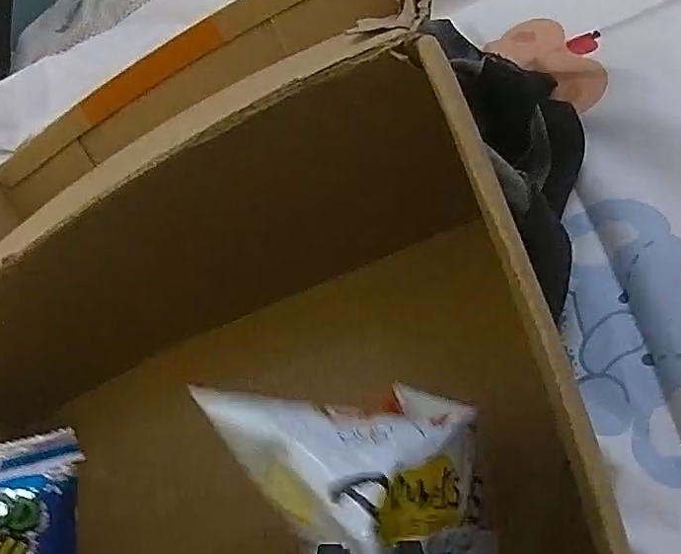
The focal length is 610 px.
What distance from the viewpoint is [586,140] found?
0.262 metres

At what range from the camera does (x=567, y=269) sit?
21.8cm

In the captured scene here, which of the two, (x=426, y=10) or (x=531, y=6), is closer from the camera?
(x=426, y=10)

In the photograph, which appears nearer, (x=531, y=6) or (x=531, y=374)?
(x=531, y=374)

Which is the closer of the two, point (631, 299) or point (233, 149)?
point (233, 149)

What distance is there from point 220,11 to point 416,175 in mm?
188

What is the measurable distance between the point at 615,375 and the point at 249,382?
0.485ft

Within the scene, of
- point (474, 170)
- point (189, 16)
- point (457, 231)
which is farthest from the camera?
point (189, 16)

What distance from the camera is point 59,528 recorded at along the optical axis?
0.169 metres

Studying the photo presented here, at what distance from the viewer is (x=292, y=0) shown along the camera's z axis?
0.313m

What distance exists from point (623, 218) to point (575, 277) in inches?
1.28

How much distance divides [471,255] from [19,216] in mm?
308

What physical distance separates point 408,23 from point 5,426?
283mm

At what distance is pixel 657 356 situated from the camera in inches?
7.69

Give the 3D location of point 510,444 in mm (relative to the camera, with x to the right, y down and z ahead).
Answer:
(58, 56, 196)

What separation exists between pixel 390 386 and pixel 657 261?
11.5cm

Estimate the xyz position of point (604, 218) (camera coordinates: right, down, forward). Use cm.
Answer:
(10.9, -2.8, 23.7)

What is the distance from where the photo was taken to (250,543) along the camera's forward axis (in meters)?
0.222

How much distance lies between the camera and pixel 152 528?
245mm

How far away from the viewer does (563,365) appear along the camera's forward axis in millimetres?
108

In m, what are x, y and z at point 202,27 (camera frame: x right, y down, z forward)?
(-0.078, -0.146, 0.324)

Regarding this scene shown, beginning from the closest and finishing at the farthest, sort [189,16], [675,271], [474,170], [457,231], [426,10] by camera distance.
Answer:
[474,170]
[426,10]
[675,271]
[457,231]
[189,16]

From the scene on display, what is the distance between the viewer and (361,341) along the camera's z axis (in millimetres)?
239
